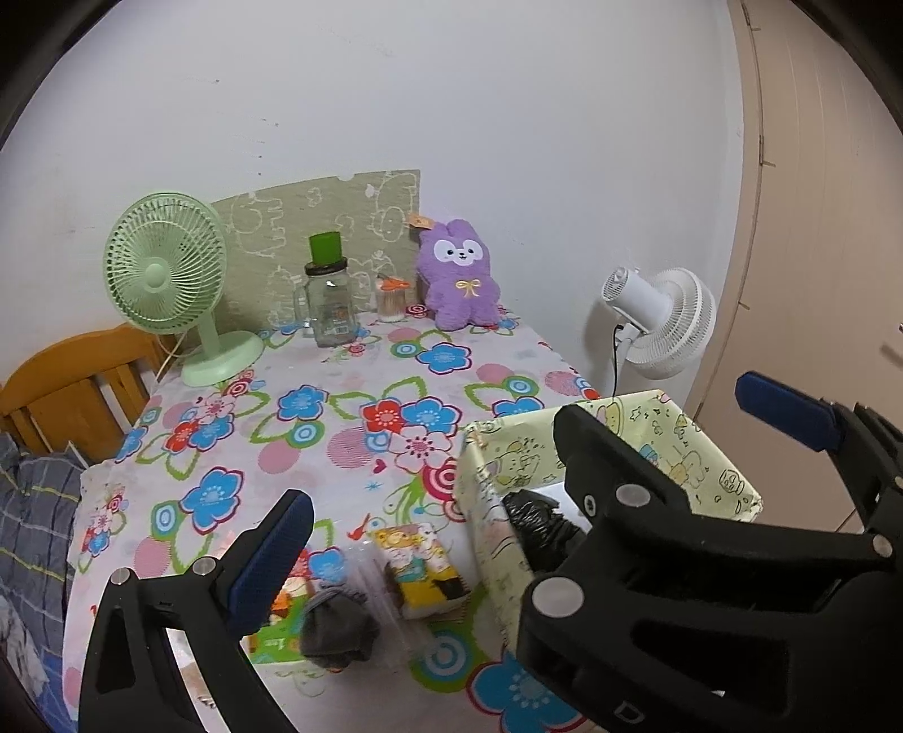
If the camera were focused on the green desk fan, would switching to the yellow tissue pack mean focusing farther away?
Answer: No.
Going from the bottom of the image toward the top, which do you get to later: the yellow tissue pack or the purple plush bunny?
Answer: The purple plush bunny.
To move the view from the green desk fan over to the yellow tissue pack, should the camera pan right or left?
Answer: Right.
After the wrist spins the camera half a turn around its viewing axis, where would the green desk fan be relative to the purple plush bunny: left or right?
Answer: Right.
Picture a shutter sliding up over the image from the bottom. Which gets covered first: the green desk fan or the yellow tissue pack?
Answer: The yellow tissue pack.
